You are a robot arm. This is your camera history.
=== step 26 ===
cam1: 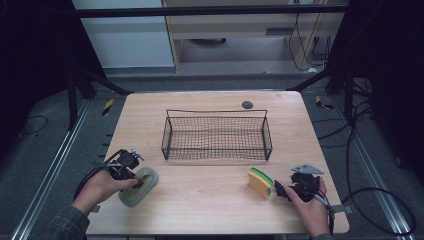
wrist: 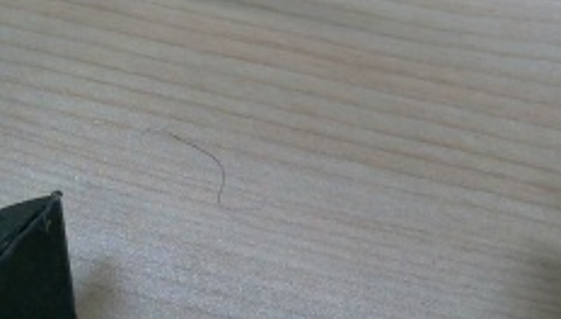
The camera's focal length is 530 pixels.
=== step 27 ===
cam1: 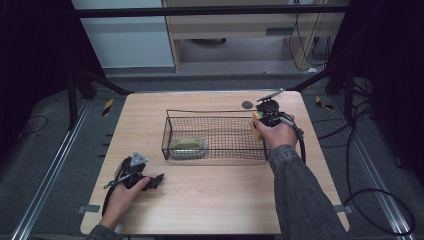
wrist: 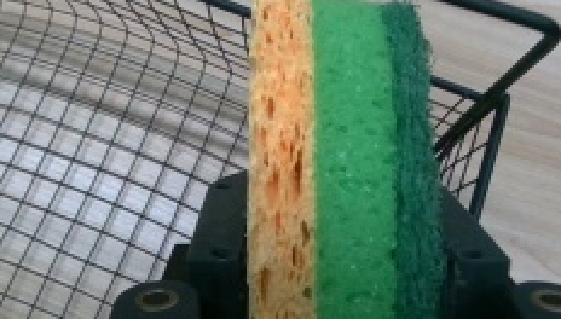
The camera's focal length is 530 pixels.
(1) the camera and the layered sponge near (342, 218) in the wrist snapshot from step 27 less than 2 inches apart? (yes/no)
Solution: no
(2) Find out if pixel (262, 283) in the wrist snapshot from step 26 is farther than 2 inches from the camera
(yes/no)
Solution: yes
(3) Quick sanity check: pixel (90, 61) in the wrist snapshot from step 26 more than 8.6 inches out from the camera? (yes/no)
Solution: no
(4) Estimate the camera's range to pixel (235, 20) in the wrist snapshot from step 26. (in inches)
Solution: That's 5.0 inches.
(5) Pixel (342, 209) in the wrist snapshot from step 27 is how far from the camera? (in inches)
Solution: That's 2.8 inches.
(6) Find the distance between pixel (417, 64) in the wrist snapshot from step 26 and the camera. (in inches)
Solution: Maybe 4.8 inches.
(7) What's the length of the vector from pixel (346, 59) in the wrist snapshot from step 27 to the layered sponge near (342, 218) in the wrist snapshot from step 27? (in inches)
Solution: It's about 0.9 inches.
